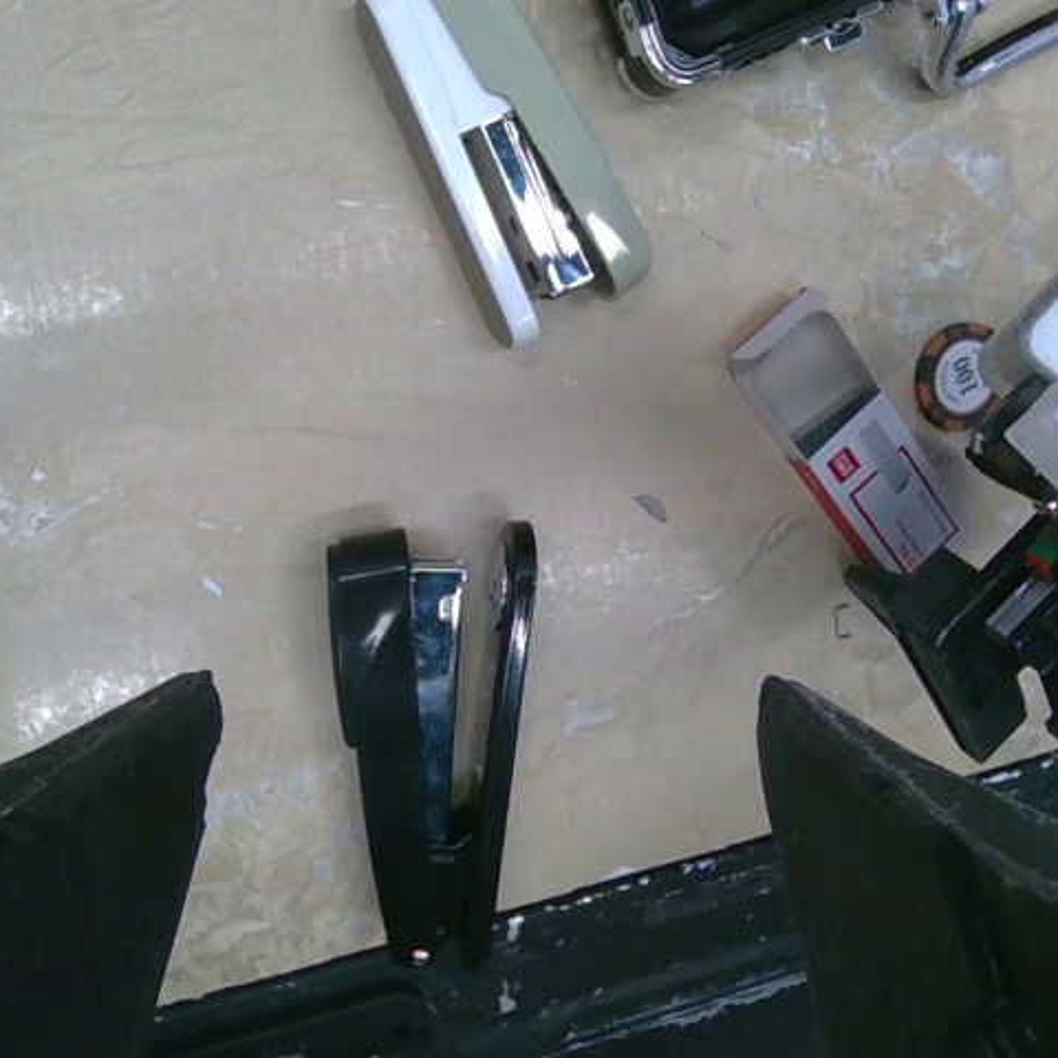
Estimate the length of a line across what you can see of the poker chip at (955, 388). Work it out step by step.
Actual size: about 3.8 cm
Edges: (952, 327), (958, 431)
Size in pixels = sqrt((958 - 952)^2 + (431 - 327)^2) = 104 px
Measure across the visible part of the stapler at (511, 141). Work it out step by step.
Actual size: about 4.7 cm
Edges: (423, 181), (576, 112)
Size in pixels = sqrt((576 - 423)^2 + (181 - 112)^2) = 168 px
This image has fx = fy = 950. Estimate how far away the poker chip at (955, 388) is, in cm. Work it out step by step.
Distance from the camera = focal length * actual size / size in pixels = 950 * 3.8 / 104 = 34.7 cm
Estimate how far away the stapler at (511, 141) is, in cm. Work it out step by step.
Distance from the camera = focal length * actual size / size in pixels = 950 * 4.7 / 168 = 26.6 cm
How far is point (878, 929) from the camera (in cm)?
9.7
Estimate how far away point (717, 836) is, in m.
0.368
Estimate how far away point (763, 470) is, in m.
0.337
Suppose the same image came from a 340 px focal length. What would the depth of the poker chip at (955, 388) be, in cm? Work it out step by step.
Distance from the camera = focal length * actual size / size in pixels = 340 * 3.8 / 104 = 12.4 cm
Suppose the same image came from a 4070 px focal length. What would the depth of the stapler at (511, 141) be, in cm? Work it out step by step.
Distance from the camera = focal length * actual size / size in pixels = 4070 * 4.7 / 168 = 113.9 cm
